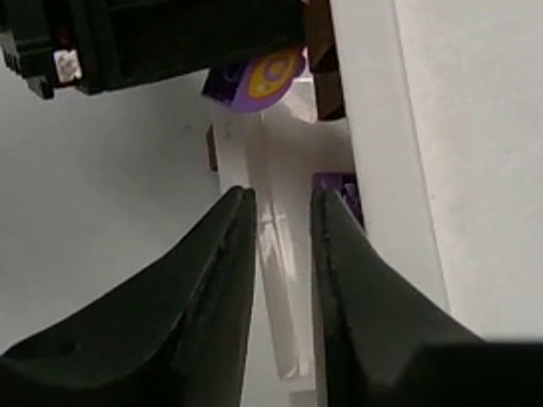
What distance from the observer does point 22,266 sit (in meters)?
0.457

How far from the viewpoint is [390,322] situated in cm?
8.6

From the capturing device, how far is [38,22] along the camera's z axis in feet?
0.727

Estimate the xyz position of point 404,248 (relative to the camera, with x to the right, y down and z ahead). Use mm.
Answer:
(31, 10, 182)

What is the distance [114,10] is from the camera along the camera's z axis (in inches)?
9.09

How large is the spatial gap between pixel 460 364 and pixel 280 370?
1.293 ft

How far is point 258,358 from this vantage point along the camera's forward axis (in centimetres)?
43.2

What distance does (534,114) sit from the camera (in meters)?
0.186

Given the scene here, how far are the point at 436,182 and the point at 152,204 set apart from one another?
28.4cm

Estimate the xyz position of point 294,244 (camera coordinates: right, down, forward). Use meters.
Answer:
(0.013, 0.022, 0.434)

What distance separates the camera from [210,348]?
9.2 centimetres

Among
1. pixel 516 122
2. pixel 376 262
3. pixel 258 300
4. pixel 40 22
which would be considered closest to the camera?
pixel 376 262

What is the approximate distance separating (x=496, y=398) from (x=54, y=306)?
44.1cm

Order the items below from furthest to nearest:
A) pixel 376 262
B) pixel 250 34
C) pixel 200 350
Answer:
pixel 250 34 → pixel 376 262 → pixel 200 350

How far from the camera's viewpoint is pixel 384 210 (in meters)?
0.183

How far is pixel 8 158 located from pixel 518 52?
1.150 feet

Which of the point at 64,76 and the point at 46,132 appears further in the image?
the point at 46,132

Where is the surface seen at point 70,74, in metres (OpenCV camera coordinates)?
(-0.058, -0.038, 0.228)

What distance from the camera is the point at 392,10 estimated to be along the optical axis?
188 millimetres

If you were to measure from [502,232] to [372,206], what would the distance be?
31 millimetres

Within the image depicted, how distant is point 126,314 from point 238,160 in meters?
0.282

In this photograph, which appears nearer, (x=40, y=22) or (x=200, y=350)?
(x=200, y=350)

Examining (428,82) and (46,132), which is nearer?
(428,82)
